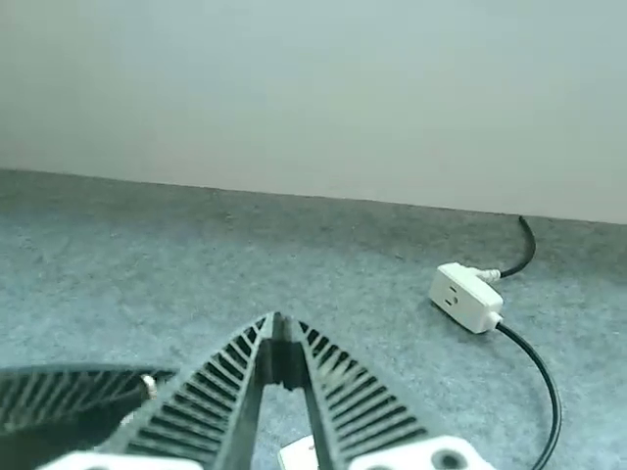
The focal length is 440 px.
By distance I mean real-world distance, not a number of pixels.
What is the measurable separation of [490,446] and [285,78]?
1.219 ft

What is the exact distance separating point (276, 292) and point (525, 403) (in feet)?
0.58

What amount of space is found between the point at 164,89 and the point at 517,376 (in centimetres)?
45.3

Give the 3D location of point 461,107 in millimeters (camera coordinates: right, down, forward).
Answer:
(126, -121, 417)

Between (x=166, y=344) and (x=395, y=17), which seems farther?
(x=395, y=17)

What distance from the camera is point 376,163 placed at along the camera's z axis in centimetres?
47.1

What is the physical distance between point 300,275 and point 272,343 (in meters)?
0.23

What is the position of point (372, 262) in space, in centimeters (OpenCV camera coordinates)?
(3.7, 2.2, 36.1)

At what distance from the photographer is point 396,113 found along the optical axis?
1.435ft

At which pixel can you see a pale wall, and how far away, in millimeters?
(313, 88), 448 millimeters

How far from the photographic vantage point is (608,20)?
34.8 cm

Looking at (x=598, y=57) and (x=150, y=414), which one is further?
(x=598, y=57)

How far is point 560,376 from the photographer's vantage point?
0.27 m

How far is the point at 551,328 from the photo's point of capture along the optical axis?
299mm

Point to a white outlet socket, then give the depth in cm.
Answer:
(467, 297), 30.2 cm

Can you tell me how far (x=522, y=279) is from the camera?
1.128ft

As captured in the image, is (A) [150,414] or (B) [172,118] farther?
(B) [172,118]

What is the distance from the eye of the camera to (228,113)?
49.1 cm

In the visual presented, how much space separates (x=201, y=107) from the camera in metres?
0.50
